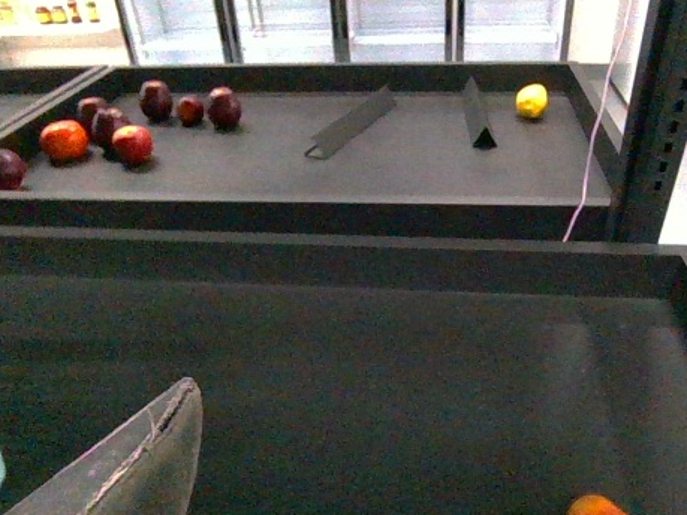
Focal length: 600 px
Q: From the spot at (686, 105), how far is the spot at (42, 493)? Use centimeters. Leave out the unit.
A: 74
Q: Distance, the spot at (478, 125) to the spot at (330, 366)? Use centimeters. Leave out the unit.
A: 73
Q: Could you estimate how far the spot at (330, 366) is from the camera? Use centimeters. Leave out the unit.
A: 69
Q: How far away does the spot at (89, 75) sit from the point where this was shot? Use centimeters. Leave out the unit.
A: 157
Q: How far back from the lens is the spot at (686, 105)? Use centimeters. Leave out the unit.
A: 65
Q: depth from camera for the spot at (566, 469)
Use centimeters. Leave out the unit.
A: 54
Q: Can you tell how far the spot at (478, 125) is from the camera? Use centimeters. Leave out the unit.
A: 123
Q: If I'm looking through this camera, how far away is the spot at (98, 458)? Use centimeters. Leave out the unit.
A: 8
